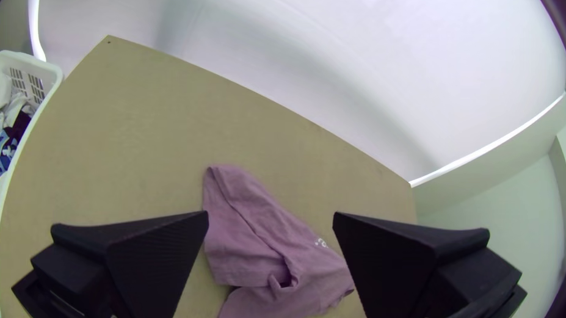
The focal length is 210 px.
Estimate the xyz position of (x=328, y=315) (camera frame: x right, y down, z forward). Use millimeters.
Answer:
(100, 325, 344)

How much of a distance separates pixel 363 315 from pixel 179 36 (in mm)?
839

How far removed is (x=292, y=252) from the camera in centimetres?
30.1

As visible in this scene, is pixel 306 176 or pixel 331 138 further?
pixel 331 138

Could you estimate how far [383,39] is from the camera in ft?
1.35

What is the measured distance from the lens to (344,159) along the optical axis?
1.929 feet

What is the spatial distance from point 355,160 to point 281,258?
1.411ft

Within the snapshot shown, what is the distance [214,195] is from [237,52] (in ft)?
1.18

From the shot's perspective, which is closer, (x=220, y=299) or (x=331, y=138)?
(x=220, y=299)

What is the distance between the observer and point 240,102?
0.44 meters

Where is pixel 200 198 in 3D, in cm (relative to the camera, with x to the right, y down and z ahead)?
(-12.9, 6.2, 31.0)

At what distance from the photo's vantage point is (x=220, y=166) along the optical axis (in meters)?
0.35

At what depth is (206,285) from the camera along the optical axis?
25.4 cm

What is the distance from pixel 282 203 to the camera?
1.308 feet

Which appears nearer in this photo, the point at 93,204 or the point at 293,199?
the point at 93,204

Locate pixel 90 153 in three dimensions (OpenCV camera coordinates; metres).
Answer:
(-0.294, -0.011, 0.221)

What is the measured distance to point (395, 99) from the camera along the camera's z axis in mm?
578

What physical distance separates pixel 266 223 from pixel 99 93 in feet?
1.27

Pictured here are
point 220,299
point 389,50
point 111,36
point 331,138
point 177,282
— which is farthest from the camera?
point 331,138

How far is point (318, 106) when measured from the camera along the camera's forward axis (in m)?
0.63

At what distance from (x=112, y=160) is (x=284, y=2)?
441 millimetres

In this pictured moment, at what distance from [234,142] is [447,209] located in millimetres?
2078

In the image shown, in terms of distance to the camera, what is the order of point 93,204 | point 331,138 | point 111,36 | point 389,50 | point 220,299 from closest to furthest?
point 93,204 < point 220,299 < point 111,36 < point 389,50 < point 331,138
